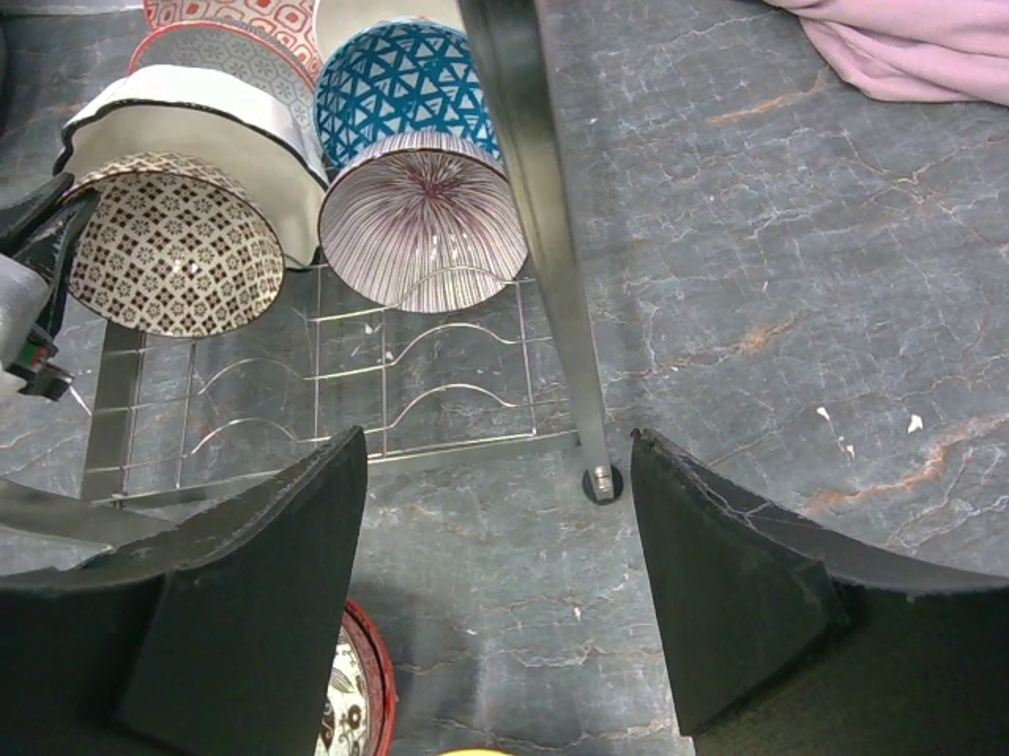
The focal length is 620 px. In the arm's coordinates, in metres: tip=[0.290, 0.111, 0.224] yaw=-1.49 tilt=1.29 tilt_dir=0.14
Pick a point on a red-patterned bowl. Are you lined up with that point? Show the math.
Red-patterned bowl: at (358, 717)
Spot straight below the gripper: (569, 556)
Offset right in the image ≈ -0.085 m
Offset up in the image ≈ -0.074 m
Image right, in the arm's axes = (cos(yaw), sin(yaw)) = (cos(-1.49), sin(-1.49)) = (0.081, -0.997)
Image up, in the arm's axes = (-sin(yaw), cos(yaw)) = (0.997, 0.081)
Move = offset right × image right + offset up × image up = -0.085 × (0.081, -0.997) + (-0.074) × (0.997, 0.081) = (-0.081, 0.079) m
Goal = tip + move = (0.290, 0.111) + (-0.081, 0.079) = (0.209, 0.190) m
Length of the move = √((-0.081)² + 0.079²) = 0.113 m
Lined up (within 0.02 m)? 0.113 ≥ 0.02, so no
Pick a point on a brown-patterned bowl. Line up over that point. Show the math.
Brown-patterned bowl: at (180, 259)
Spot straight below the gripper: (569, 556)
Offset right in the image ≈ -0.200 m
Offset up in the image ≈ 0.151 m
Image right, in the arm's axes = (cos(yaw), sin(yaw)) = (cos(-1.49), sin(-1.49)) = (0.081, -0.997)
Image up, in the arm's axes = (-sin(yaw), cos(yaw)) = (0.997, 0.081)
Move = offset right × image right + offset up × image up = -0.200 × (0.081, -0.997) + 0.151 × (0.997, 0.081) = (0.134, 0.212) m
Goal = tip + move = (0.290, 0.111) + (0.134, 0.212) = (0.424, 0.323) m
Length of the move = √(0.134² + 0.212²) = 0.251 m
Already lined up (within 0.02 m)? 0.251 ≥ 0.02, so no
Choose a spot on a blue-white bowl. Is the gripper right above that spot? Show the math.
Blue-white bowl: at (401, 77)
Spot straight below the gripper: (569, 556)
Offset right in the image ≈ -0.074 m
Offset up in the image ≈ 0.248 m
Image right, in the arm's axes = (cos(yaw), sin(yaw)) = (cos(-1.49), sin(-1.49)) = (0.081, -0.997)
Image up, in the arm's axes = (-sin(yaw), cos(yaw)) = (0.997, 0.081)
Move = offset right × image right + offset up × image up = -0.074 × (0.081, -0.997) + 0.248 × (0.997, 0.081) = (0.241, 0.094) m
Goal = tip + move = (0.290, 0.111) + (0.241, 0.094) = (0.531, 0.205) m
Length of the move = √(0.241² + 0.094²) = 0.259 m
Lined up (within 0.02 m)? 0.259 ≥ 0.02, so no
